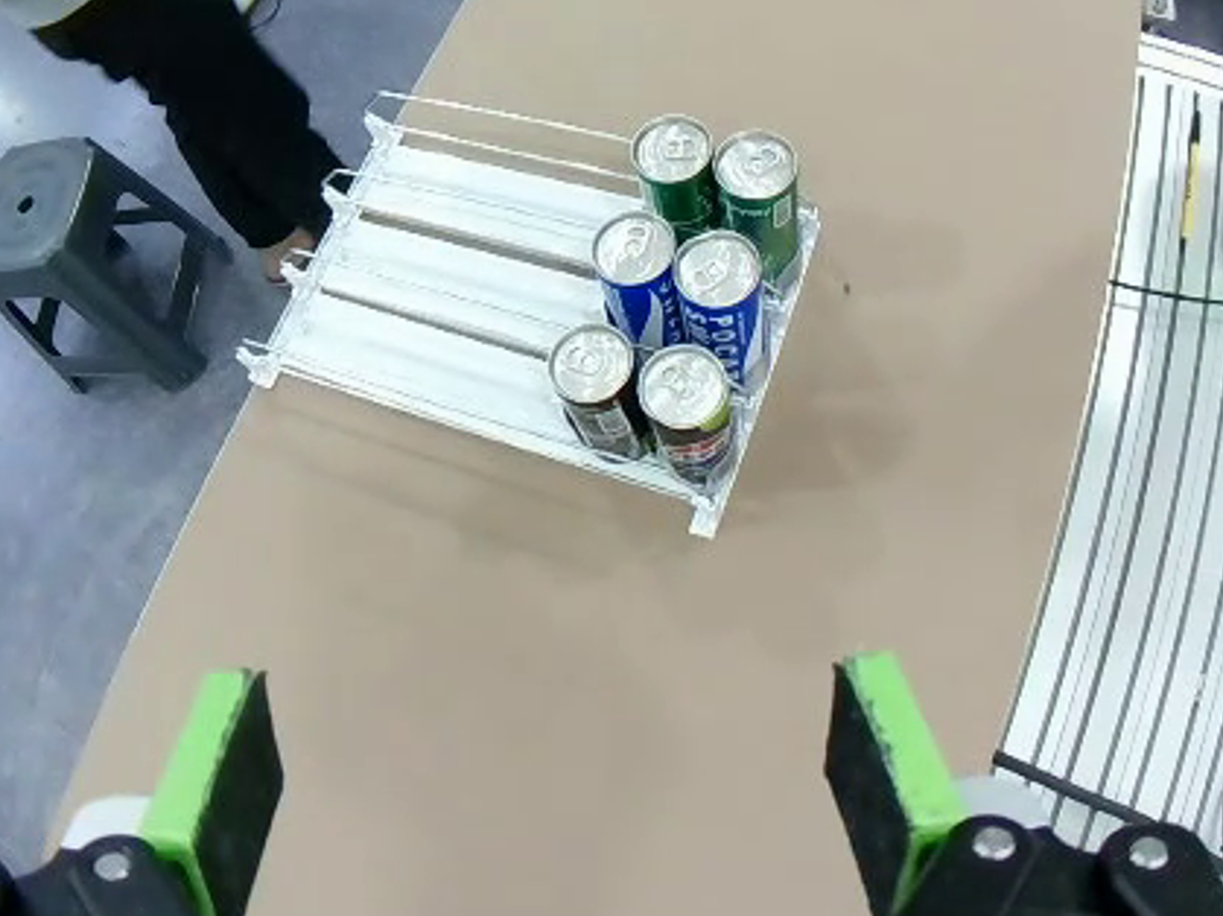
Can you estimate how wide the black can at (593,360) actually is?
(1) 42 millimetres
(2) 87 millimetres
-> 1
